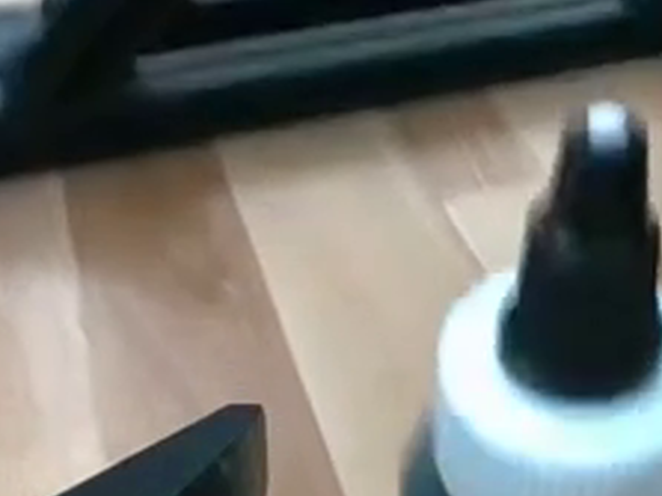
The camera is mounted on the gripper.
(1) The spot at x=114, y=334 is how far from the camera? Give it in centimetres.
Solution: approximately 24 cm
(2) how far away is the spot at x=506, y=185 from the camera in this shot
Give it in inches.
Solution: approximately 11 in
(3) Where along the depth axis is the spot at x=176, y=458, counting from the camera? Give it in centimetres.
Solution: approximately 9 cm
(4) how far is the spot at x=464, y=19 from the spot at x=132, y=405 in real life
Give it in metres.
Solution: approximately 0.18 m
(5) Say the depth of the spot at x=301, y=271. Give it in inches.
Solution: approximately 10 in
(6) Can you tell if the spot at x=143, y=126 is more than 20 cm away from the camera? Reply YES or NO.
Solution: YES
